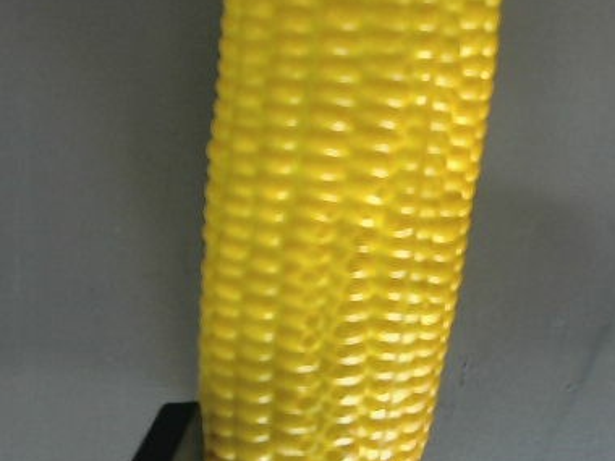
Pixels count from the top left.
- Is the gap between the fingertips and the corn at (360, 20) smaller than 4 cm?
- no
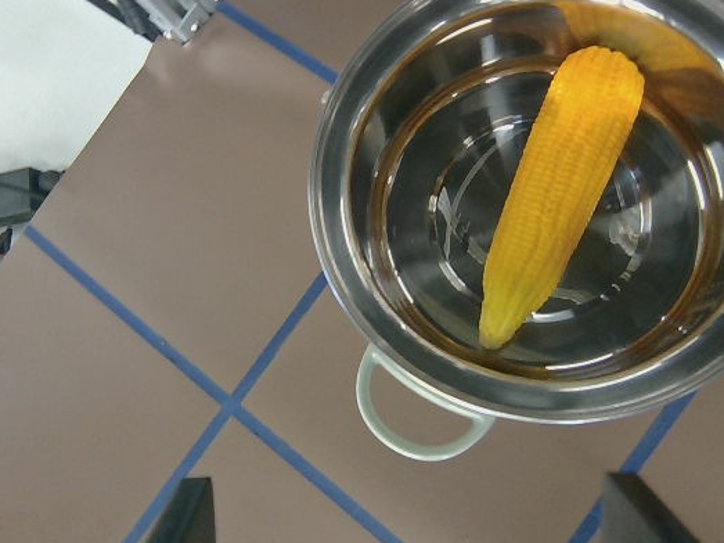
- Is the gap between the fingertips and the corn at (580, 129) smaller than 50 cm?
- yes
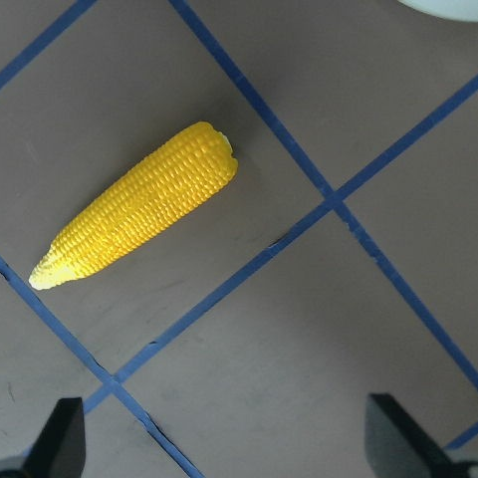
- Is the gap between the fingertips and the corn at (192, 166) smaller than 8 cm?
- no
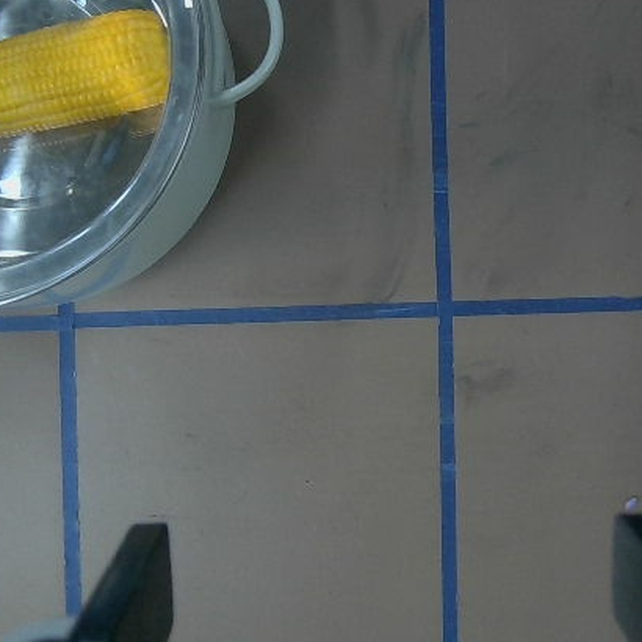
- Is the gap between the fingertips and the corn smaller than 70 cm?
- yes
